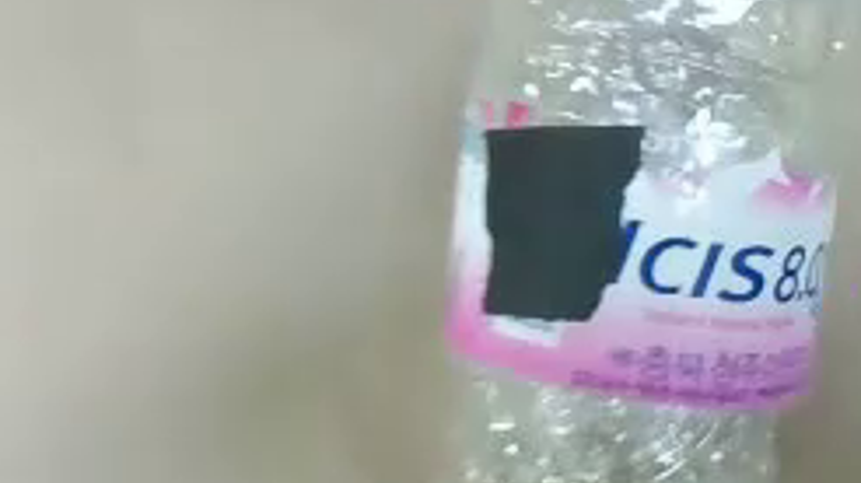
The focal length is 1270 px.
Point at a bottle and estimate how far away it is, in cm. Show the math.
Position in the image: (642, 229)
Edges: (459, 164), (832, 201)
Apparent span = √((832 - 459)² + (201 - 164)²) = 375 px
Actual span ≈ 4.9 cm
Distance from the camera = focal length · actual span / apparent span = 1270 · 4.9 / 375 = 16.6 cm
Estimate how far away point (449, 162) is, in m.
0.207
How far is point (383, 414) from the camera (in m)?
0.215
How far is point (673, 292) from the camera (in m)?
0.155
